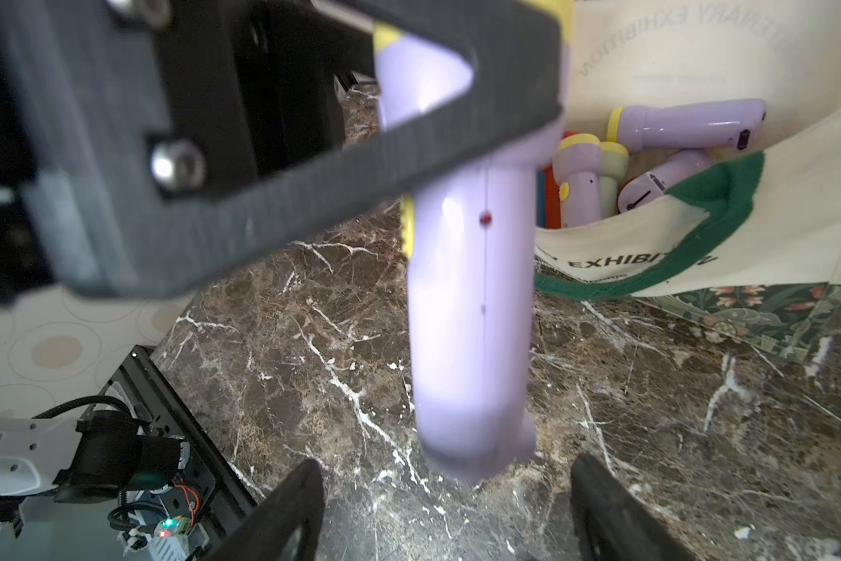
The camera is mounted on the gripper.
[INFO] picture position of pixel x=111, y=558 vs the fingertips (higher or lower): lower
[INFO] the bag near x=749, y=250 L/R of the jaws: right
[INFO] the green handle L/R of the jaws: right
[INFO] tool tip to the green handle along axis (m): 0.082
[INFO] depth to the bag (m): 0.194
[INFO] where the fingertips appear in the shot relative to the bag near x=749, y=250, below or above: below
